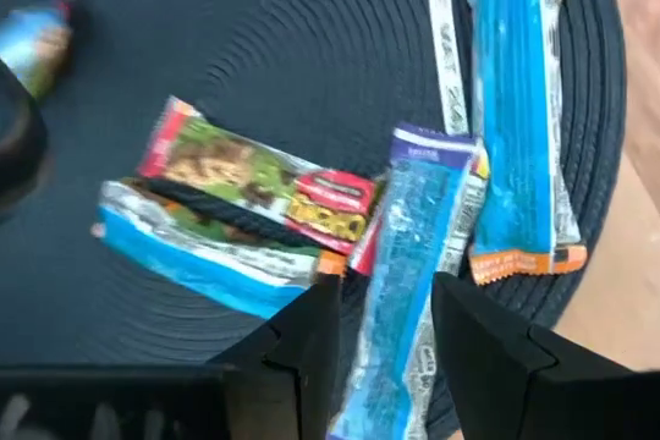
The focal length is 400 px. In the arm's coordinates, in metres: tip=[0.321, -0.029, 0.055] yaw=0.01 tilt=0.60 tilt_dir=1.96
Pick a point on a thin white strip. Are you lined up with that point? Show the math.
Thin white strip: at (446, 69)
Going straight down, the gripper lands at: (407, 296)
Gap right in the image ≈ 0.019 m
Gap up in the image ≈ 0.100 m
Image right, in the arm's axes = (cos(yaw), sin(yaw)) = (cos(0.01), sin(0.01)) = (1.000, 0.010)
Image up, in the arm's axes = (-sin(yaw), cos(yaw)) = (-0.010, 1.000)
Move = gap right · image right + gap up · image up = 0.019 · (1.000, 0.010) + 0.100 · (-0.010, 1.000) = (0.018, 0.100) m
Goal = tip + move = (0.321, -0.029) + (0.018, 0.100) = (0.339, 0.071) m
Length of the move = √(0.018² + 0.100²) = 0.102 m
Lined up (within 0.02 m)? 0.102 ≥ 0.02, so no
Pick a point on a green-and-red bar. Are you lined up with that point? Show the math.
Green-and-red bar: at (264, 183)
Going straight down, the gripper lands at: (407, 296)
Gap right in the image ≈ -0.060 m
Gap up in the image ≈ 0.049 m
Image right, in the arm's axes = (cos(yaw), sin(yaw)) = (cos(0.01), sin(0.01)) = (1.000, 0.010)
Image up, in the arm's axes = (-sin(yaw), cos(yaw)) = (-0.010, 1.000)
Move = gap right · image right + gap up · image up = -0.060 · (1.000, 0.010) + 0.049 · (-0.010, 1.000) = (-0.060, 0.048) m
Goal = tip + move = (0.321, -0.029) + (-0.060, 0.048) = (0.261, 0.019) m
Length of the move = √((-0.060)² + 0.048²) = 0.077 m
Lined up (within 0.02 m)? 0.077 ≥ 0.02, so no
